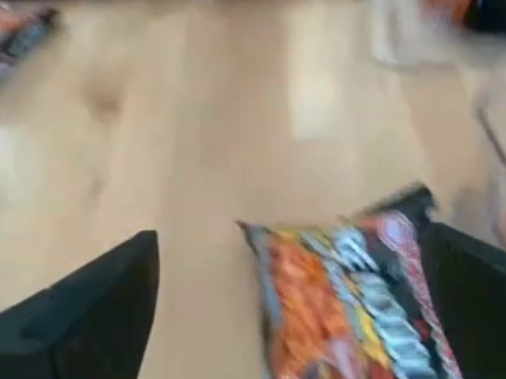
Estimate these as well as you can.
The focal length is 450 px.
Query: Determine if the packet at pixel (x=353, y=317) is positioned left of the end effector.
Result: nope
Query: How far forward, along the gripper's axis, is the packet at pixel (x=353, y=317) from the tips of the jaws? Give it in centimetres. Roughly is fine. Number only.
Result: 8
